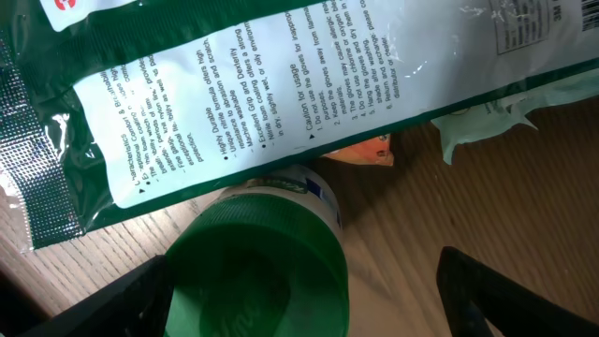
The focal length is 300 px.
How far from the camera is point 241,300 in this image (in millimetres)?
91

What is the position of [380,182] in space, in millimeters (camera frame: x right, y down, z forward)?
(48, 9, 175)

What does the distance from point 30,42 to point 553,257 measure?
0.286 meters

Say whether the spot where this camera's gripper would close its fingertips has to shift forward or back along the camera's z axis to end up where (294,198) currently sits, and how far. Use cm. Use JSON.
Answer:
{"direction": "forward", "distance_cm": 1.8}

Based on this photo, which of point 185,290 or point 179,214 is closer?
point 185,290

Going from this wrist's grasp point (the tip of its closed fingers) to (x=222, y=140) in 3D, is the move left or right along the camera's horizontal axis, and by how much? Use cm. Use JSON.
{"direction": "left", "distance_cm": 2.7}

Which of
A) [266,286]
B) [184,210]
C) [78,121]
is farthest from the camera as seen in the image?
[184,210]

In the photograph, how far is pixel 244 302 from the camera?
0.091m

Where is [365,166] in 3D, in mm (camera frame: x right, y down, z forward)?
(39, -1, 173)

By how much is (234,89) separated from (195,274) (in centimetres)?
6.3

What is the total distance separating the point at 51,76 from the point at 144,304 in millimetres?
89

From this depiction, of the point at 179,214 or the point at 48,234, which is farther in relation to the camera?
the point at 179,214

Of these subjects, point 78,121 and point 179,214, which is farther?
point 179,214

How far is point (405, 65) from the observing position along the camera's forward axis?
0.114 metres

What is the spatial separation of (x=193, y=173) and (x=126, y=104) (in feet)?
0.112

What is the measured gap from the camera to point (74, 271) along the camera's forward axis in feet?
0.627

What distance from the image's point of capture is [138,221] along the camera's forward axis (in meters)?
0.183

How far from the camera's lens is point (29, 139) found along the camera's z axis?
0.114 m

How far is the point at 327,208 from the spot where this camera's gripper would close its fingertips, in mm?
39

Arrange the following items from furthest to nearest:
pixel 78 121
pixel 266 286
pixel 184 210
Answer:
pixel 184 210, pixel 78 121, pixel 266 286

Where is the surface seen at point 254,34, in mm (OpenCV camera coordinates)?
(-15, -47, 106)

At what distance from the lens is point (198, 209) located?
0.590 feet

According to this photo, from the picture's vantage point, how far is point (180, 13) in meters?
0.105

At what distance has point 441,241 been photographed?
185 mm

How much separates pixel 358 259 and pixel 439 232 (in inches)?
2.03

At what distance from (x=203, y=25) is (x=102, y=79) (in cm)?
4.1

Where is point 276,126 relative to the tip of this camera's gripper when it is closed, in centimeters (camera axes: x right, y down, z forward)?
(-0.7, -5.0, 1.9)
